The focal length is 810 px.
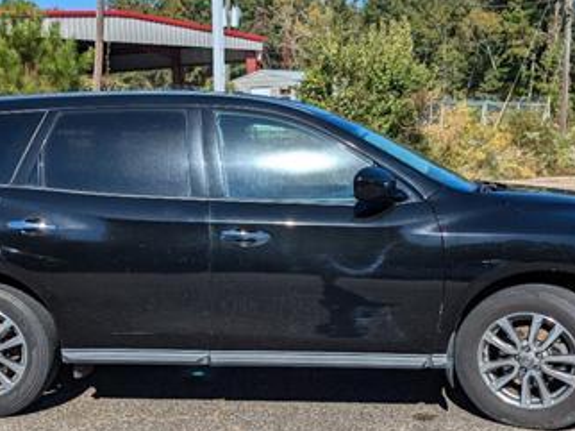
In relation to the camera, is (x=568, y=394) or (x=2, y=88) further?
(x=2, y=88)

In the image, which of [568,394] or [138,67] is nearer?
[568,394]

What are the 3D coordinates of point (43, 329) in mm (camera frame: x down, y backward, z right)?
(619, -4310, -1320)

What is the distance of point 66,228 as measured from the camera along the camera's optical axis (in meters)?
4.24

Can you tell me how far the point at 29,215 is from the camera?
4272mm

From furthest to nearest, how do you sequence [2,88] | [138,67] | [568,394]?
[138,67] > [2,88] > [568,394]

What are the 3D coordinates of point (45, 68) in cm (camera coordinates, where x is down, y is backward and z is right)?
(-360, -1993, -597)

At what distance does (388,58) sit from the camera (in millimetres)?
18786

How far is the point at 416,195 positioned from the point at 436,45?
6889 cm

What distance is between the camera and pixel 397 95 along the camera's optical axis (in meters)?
19.3

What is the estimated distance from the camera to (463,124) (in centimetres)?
2164

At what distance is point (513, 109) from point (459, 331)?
24415 mm

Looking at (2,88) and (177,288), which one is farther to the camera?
(2,88)

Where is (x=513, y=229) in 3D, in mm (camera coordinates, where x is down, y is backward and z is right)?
(75, -4129, 1147)

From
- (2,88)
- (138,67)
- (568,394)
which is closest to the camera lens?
(568,394)

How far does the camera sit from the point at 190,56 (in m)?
36.6

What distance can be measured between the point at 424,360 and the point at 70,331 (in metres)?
1.90

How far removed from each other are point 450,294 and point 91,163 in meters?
2.04

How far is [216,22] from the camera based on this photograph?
12117 millimetres

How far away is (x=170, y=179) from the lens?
432 cm

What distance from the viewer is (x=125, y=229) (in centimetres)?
422

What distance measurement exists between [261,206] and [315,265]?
42 cm

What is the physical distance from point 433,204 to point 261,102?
1073 millimetres
